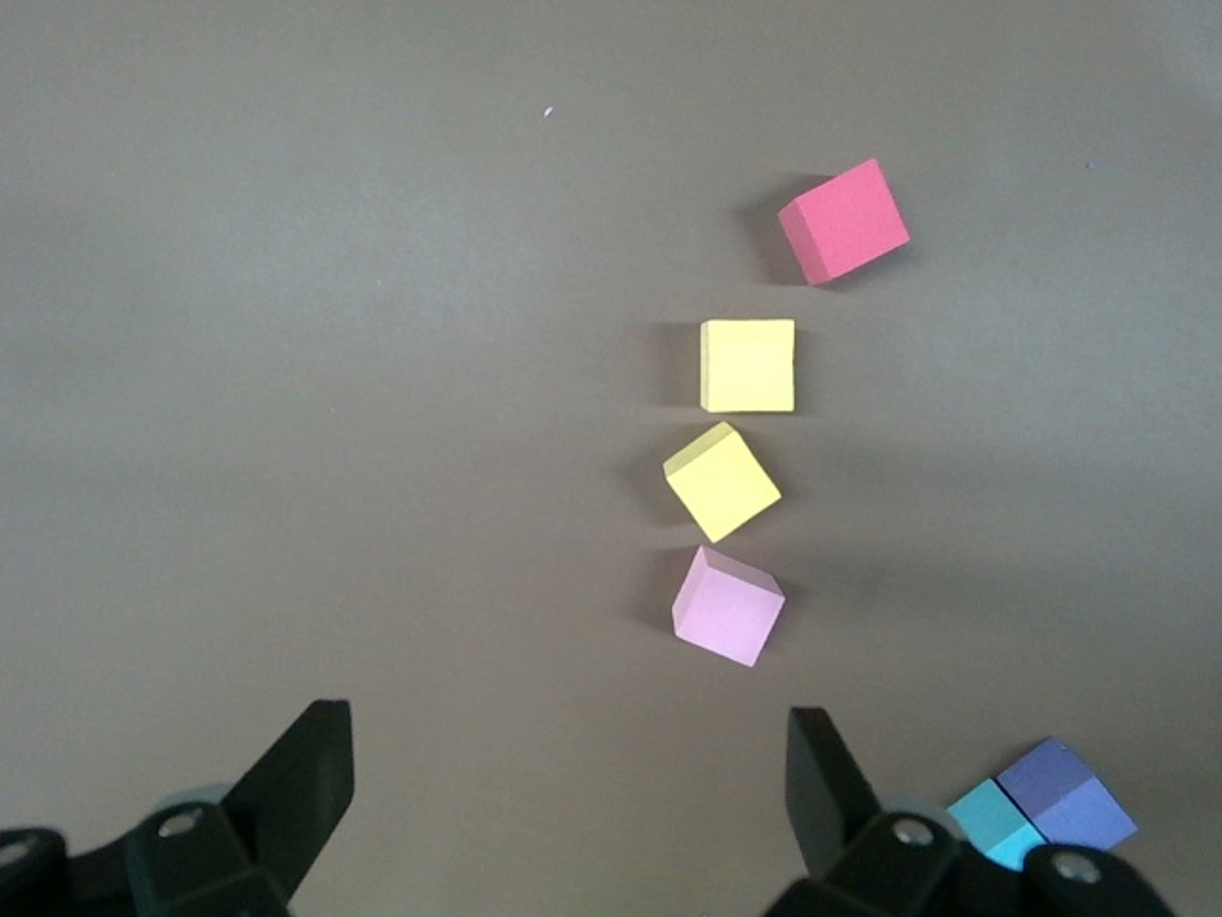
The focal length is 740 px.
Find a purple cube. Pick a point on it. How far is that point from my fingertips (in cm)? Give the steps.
Where the fingertips would meet: pixel (570, 746), depth ≈ 16.4 cm
Purple cube: pixel (1051, 784), depth ≈ 58.1 cm
Forward = object depth - fingertip depth = 58.1 - 16.4 = 41.7 cm
Right of the fingertips ≈ 35.5 cm
Down from the fingertips ≈ 19.0 cm
Straight-line distance = √(forward² + right² + down²) = √(41.7² + 35.5² + 19.0²) = 58.0 cm
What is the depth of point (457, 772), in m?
0.637
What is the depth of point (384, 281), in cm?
57.3
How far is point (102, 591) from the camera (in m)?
0.618
